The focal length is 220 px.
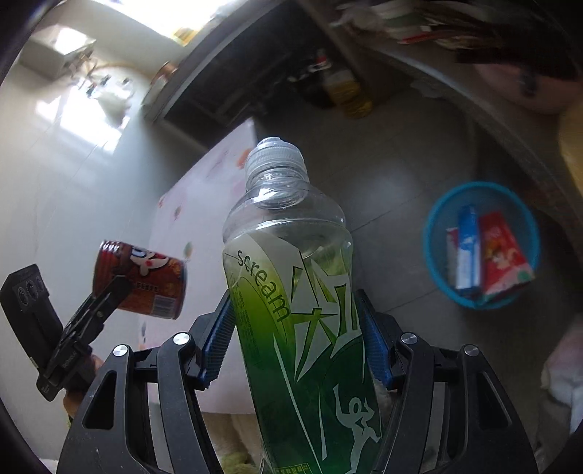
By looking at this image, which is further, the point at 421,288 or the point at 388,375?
the point at 421,288

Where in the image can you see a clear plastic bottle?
(292,274)

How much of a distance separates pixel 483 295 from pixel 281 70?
1.51m

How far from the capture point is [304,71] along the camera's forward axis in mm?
925

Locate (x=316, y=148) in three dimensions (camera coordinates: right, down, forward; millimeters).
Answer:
(90, -456, 1057)

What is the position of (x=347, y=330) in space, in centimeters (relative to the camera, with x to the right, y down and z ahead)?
(2.1, 3.8, 8.8)

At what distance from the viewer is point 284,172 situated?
12.4 centimetres

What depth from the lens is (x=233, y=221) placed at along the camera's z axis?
0.11 m

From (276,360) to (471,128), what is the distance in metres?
0.58

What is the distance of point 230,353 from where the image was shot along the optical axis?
0.775 feet

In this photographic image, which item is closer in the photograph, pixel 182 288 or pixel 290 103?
pixel 182 288

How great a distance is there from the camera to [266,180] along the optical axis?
120mm

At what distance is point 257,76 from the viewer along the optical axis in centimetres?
115.2

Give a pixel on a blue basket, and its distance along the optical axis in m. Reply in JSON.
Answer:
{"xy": [430, 226], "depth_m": 0.410}

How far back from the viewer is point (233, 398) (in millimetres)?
210

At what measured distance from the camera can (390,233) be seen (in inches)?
26.26

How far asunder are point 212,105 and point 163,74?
0.55 m

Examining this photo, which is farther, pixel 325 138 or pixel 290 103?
pixel 290 103

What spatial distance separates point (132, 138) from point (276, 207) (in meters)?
1.20
